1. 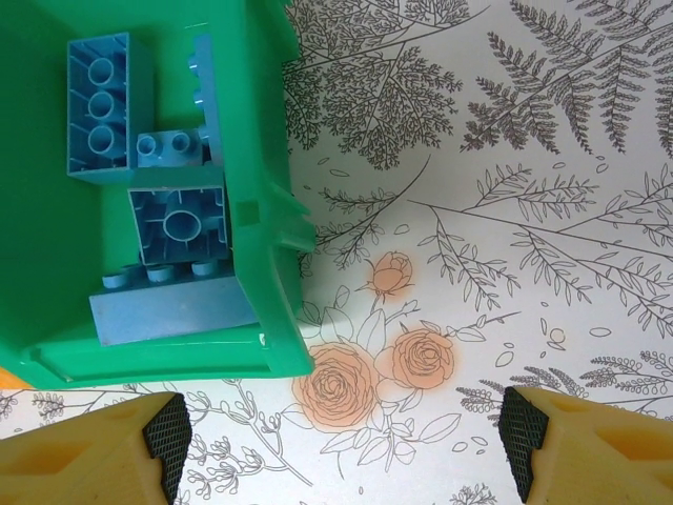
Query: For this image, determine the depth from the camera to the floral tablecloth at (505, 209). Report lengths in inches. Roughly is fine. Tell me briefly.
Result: Approximately 7 in.
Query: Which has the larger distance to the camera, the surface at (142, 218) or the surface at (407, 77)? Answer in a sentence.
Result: The more distant is the surface at (407, 77).
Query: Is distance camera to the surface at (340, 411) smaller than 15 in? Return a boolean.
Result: true
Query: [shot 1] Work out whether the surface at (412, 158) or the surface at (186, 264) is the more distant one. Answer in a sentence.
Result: My answer is the surface at (412, 158).
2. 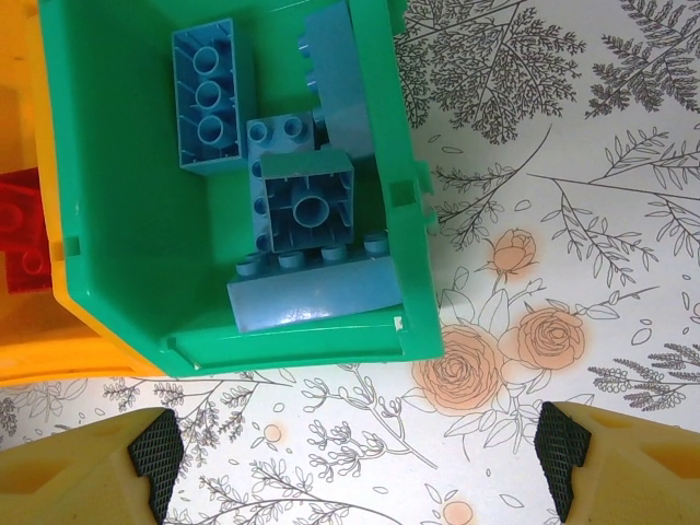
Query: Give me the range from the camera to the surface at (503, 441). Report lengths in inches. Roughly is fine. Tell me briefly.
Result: 7 in from the camera.
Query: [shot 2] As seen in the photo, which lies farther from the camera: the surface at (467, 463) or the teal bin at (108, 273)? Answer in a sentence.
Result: That's the surface at (467, 463).
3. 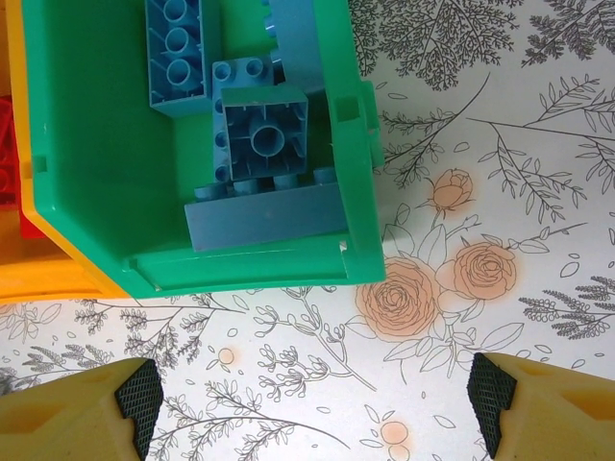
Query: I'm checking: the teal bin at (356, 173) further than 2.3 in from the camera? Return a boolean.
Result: true
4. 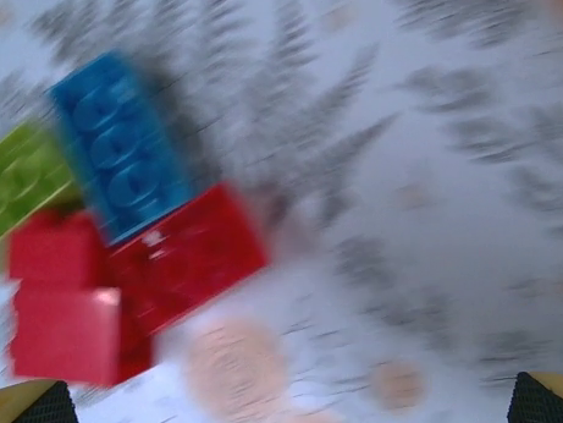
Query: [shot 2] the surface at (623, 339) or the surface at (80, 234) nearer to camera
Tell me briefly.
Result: Looks like the surface at (80, 234).
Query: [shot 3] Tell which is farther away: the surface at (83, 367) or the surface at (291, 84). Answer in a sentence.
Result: I think the surface at (83, 367).
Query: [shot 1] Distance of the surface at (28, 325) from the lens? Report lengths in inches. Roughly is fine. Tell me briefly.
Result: Looks like 6 in.
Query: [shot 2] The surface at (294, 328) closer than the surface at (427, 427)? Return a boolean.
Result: true
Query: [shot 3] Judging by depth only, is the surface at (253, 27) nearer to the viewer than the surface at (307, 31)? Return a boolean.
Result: false
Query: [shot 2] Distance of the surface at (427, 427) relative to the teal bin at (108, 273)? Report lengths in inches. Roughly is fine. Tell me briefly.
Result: Best guess: 6 in.
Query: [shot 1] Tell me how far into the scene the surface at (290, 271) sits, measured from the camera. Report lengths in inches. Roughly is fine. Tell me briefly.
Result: Close to 7 in.
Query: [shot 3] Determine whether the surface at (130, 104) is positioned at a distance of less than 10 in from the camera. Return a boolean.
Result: true
